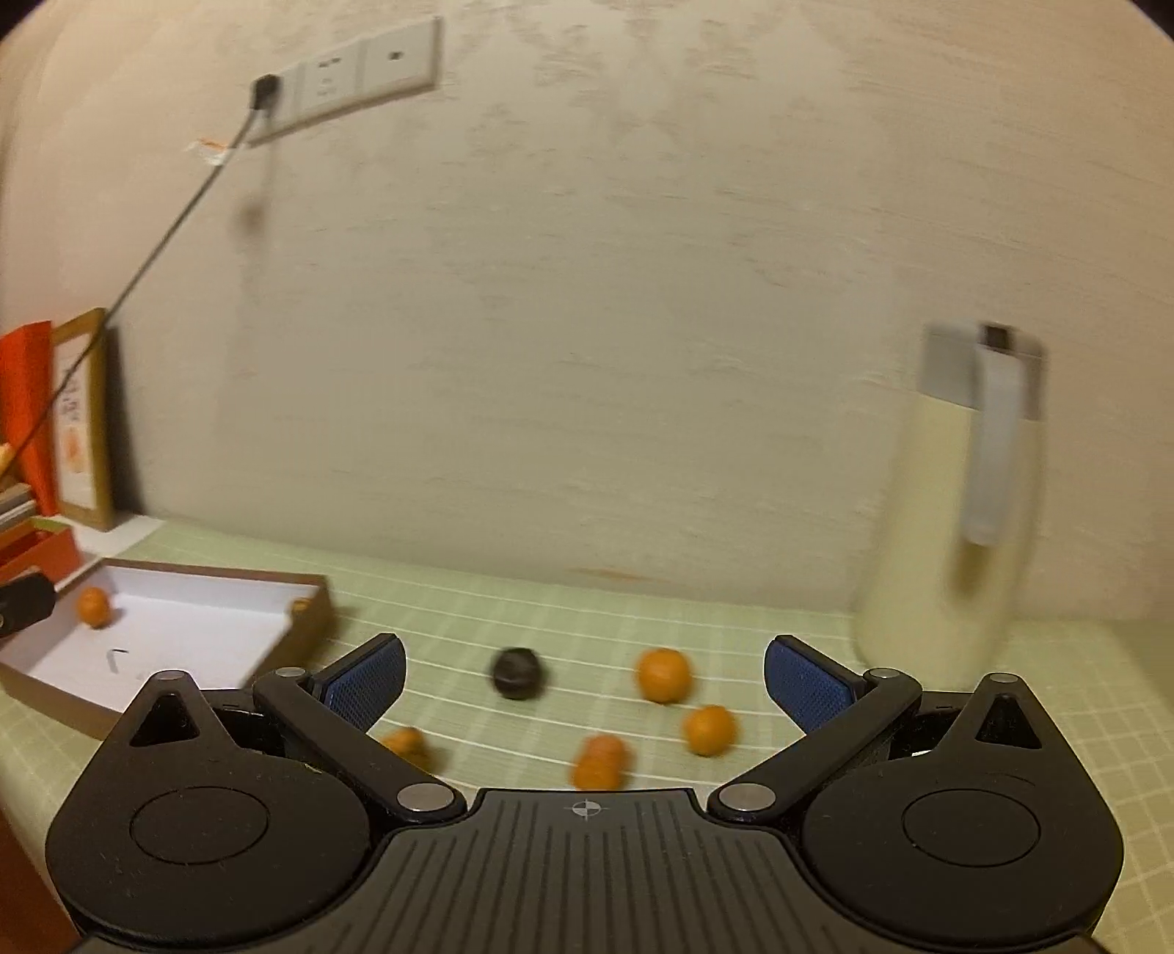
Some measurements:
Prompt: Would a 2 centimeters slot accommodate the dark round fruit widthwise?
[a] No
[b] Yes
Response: a

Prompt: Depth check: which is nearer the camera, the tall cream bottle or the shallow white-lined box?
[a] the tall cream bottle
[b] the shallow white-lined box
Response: a

